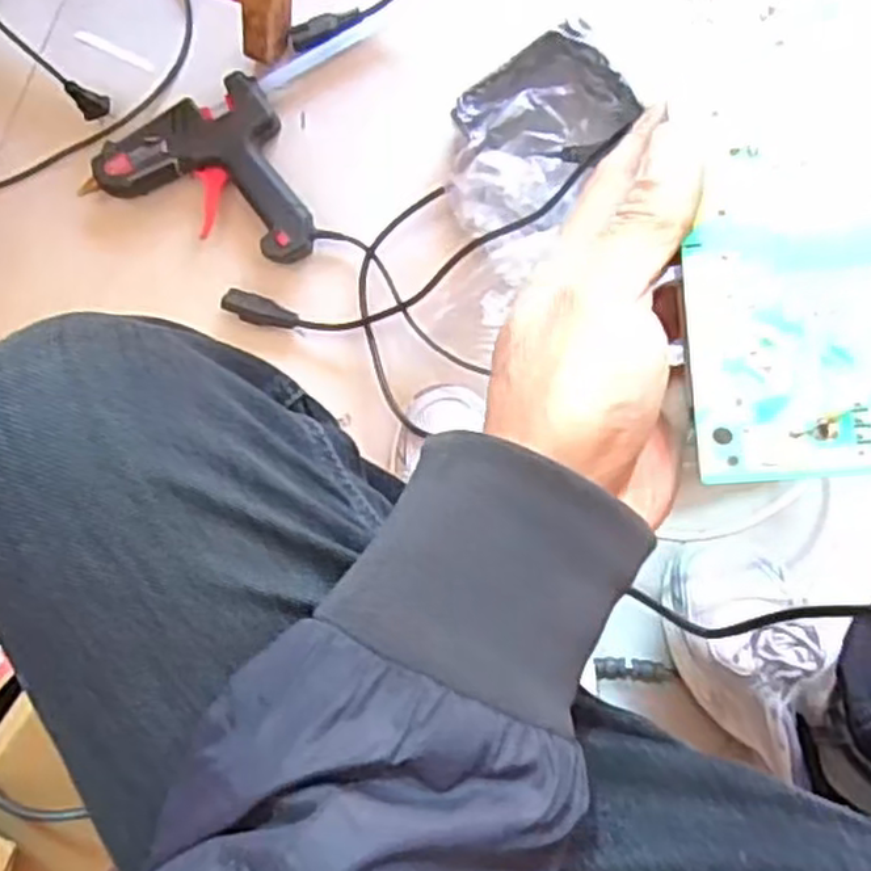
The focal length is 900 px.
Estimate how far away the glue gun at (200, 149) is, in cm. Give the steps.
Edges: (184, 98), (278, 263)
Physical size: about 16.4 cm
Apparent size = sqrt((278 - 184)^2 + (263 - 98)^2) = 190 px
Distance = focal length * physical size / apparent size = 900 * 16.4 / 190 = 77.7 cm
